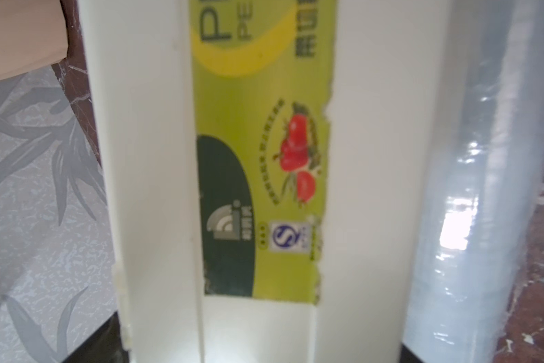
[request] how far left or right do the fingers have to go to be in line with the translucent plastic wrap roll at (482, 188)
Tell me briefly.
[reply] Estimate: 110 mm to the right.
[request] Distance from the jaw tips to the translucent plastic wrap roll at (482, 188) along the approach axis? Tell me briefly.
[reply] 37 mm forward.
[request] In the tool frame, what's the up-or-down component of the offset to the translucent plastic wrap roll at (482, 188) from the tool axis? Tell me briefly.
[reply] Roughly 38 mm up.
